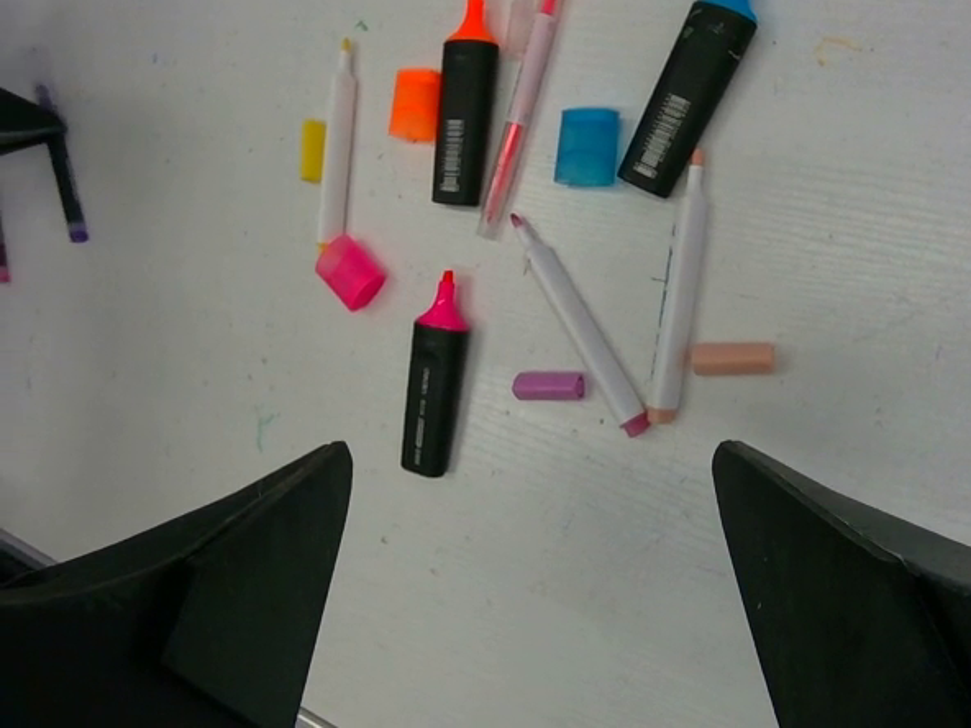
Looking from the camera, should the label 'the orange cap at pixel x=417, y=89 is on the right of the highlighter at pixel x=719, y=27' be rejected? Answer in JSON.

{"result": "yes"}

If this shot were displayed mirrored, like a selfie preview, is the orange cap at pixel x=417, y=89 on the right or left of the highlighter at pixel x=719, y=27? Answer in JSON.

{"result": "right"}

